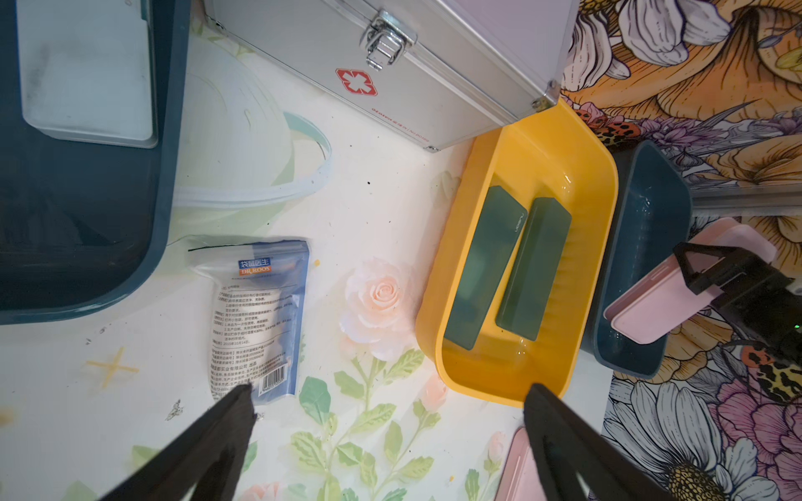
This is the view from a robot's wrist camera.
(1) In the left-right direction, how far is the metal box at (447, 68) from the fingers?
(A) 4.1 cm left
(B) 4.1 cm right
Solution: (B) 4.1 cm right
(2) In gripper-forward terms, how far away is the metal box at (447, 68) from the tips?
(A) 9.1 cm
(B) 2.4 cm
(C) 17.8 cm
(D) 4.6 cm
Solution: (C) 17.8 cm
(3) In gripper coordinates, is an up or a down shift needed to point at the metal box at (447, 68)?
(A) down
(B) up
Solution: (B) up
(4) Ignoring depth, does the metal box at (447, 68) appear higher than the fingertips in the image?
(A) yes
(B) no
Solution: (A) yes
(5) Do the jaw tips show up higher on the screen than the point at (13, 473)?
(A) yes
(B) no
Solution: (A) yes
